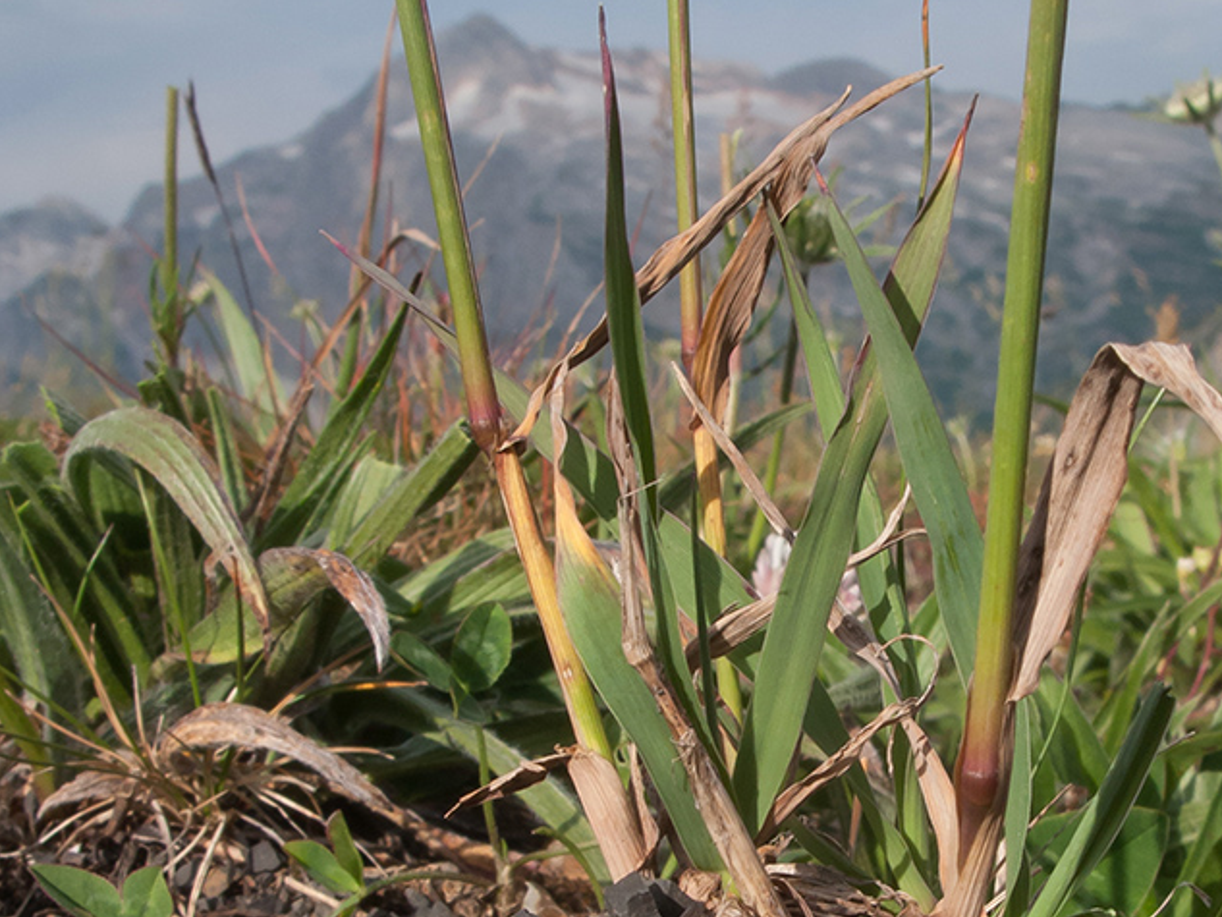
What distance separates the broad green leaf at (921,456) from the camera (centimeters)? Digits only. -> 20.3
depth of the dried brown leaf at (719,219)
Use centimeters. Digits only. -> 21.2
